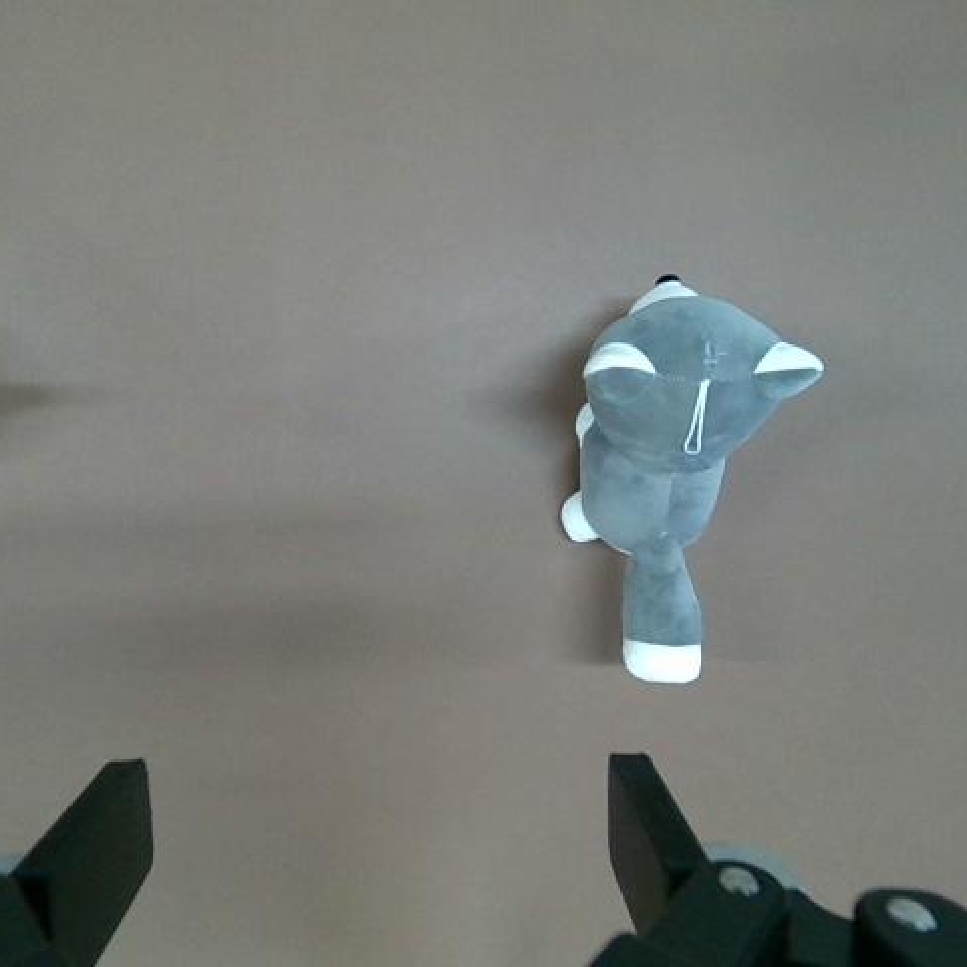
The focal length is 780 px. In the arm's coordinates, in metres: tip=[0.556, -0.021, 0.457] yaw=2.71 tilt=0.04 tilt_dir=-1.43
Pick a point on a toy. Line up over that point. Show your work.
Toy: pixel (689, 373)
Spot straight below the gripper: (426, 515)
Offset right in the image: about 0.159 m
Offset up in the image: about 0.100 m
Image right, in the arm's axes = (cos(yaw), sin(yaw)) = (cos(2.71), sin(2.71)) = (-0.908, 0.418)
Image up, in the arm's axes = (-sin(yaw), cos(yaw)) = (-0.418, -0.908)
Move = offset right * image right + offset up * image up = 0.159 * (-0.908, 0.418) + 0.100 * (-0.418, -0.908) = (-0.186, -0.024) m
Goal = tip + move = (0.556, -0.021) + (-0.186, -0.024) = (0.370, -0.045) m
Length of the move = sqrt((-0.186)^2 + (-0.024)^2) = 0.188 m
Lined up before the move (within 0.02 m)? 0.188 >= 0.02, so no
